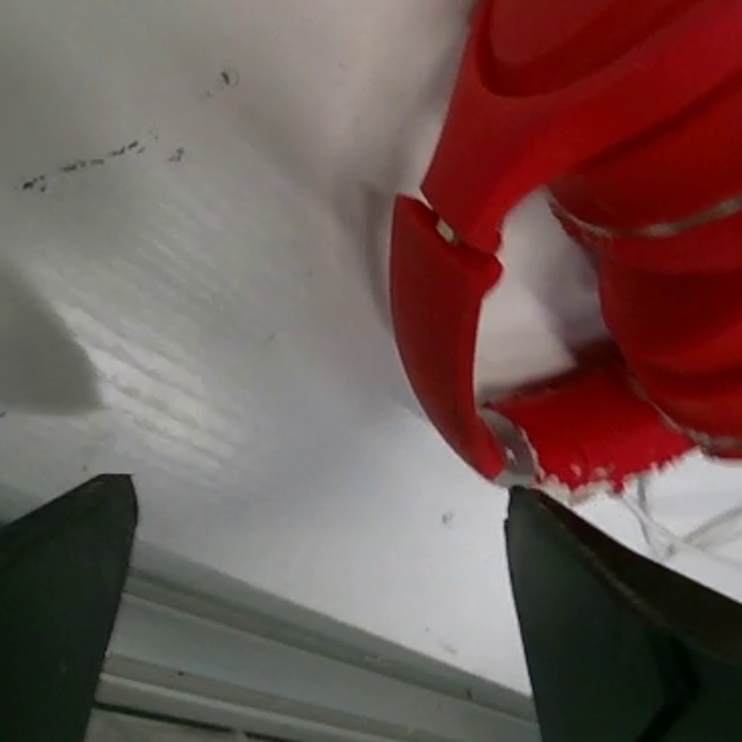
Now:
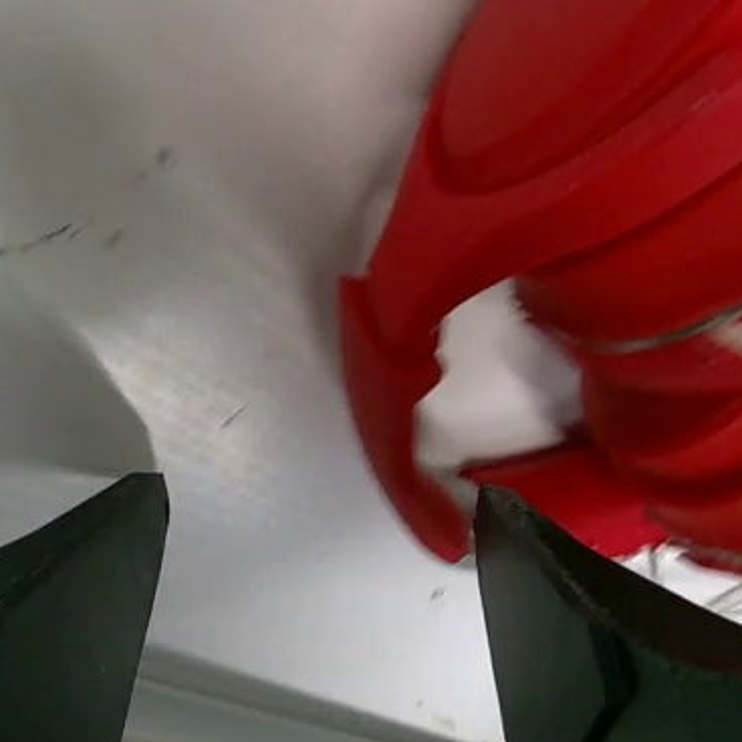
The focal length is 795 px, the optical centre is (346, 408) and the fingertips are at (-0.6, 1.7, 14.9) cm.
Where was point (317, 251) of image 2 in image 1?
[357, 173]
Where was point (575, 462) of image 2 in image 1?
[590, 388]
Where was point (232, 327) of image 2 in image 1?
[277, 248]
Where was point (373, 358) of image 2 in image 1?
[437, 259]
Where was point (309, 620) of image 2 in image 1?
[326, 543]
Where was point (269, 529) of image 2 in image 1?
[295, 451]
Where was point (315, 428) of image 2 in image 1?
[349, 348]
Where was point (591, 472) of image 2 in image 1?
[607, 395]
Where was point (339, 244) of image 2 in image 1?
[379, 166]
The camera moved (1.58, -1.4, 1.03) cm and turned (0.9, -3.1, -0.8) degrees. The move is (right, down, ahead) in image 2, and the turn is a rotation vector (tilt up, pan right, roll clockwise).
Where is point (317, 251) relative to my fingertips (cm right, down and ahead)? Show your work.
Same point in image 1: (357, 173)
Lens distortion: small
With the camera's turn undone = (357, 173) rotated by (-0.9, 3.1, 0.8) degrees = (403, 186)
Parallax in x = 403 − 317 = 86 px
Pixels from centre = 403 − 346 = 57 px
Depth = (focal length × move right − pixels from centre × move ahead) / parallax = (795 × 1.58 − 57 × 1.03) / 86 = (1256.1 − 58.71) / 86 = 1197.39 / 86 = 13.9 cm
Right of the camera = (x − centre x) × depth / focal length = (317 − 346) × 13.9 / 795 = -0.5 cm
Down from the camera = (y − centre y) × depth / focal length = (251 − 408) × 13.9 / 795 = -2.7 cm
Offset = (right, down, depth) − fingertips = (-0.5, -2.7, 13.9) − (-0.6, 1.7, 14.9) = (0.1, -4.4, -1.0) cm
Is that point where the fingertips would close? no
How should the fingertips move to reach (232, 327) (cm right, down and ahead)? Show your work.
Same point in image 1: (277, 248)
Lens distortion: small
With the camera's turn undone = (277, 248) rotated by (-0.9, 3.1, 0.8) degrees = (322, 261)
Parallax in x = 322 − 232 = 90 px
Pixels from centre = 322 − 346 = -24 px
Depth = (focal length × move right − pixels from centre × move ahead) / parallax = (795 × 1.58 − (-24) × 1.03) / 90 = (1256.1 − (-24.72)) / 90 = 1280.82 / 90 = 14.2 cm
Right of the camera = (x − centre x) × depth / focal length = (232 − 346) × 14.2 / 795 = -2.0 cm
Down from the camera = (y − centre y) × depth / focal length = (327 − 408) × 14.2 / 795 = -1.4 cm
Offset = (right, down, depth) − fingertips = (-2.0, -1.4, 14.2) − (-0.6, 1.7, 14.9) = (-1.4, -3.1, -0.7) cm
Is that point where the fingertips would close? no
